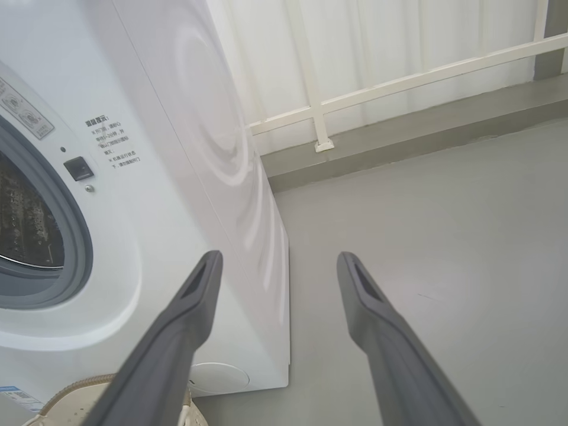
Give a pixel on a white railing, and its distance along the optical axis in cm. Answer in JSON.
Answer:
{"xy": [428, 77], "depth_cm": 109.5}

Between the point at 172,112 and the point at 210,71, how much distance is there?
21.3 cm

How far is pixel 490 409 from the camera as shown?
1.331 feet

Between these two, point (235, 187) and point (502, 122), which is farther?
point (502, 122)

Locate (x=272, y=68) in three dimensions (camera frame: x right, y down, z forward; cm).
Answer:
(-4.8, -54.5, 114.0)

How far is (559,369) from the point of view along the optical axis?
0.42 meters

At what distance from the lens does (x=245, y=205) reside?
19.76 inches

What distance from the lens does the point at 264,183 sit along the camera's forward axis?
732 mm

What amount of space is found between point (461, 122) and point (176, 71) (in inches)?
40.66

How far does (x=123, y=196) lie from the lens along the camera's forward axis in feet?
0.95

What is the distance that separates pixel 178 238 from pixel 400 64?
3.647 feet

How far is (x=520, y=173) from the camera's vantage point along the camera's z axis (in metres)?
0.84

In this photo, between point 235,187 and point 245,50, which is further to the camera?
point 245,50

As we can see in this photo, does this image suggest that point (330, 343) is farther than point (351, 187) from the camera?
No

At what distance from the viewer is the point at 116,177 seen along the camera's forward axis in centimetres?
27.7

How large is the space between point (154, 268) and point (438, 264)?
0.60 m

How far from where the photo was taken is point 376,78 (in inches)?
44.79

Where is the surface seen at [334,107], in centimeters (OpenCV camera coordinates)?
(19.0, -40.5, 116.2)
